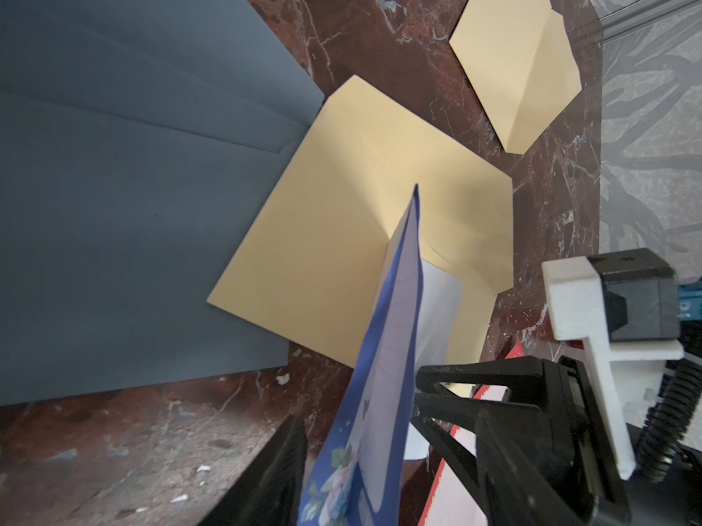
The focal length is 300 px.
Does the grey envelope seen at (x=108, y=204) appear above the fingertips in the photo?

yes

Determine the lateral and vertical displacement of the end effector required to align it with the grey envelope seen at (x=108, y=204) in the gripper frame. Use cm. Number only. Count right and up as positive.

[-9.4, 6.0]

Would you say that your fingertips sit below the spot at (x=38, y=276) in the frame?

yes

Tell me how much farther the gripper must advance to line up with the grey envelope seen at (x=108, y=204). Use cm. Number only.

3.3

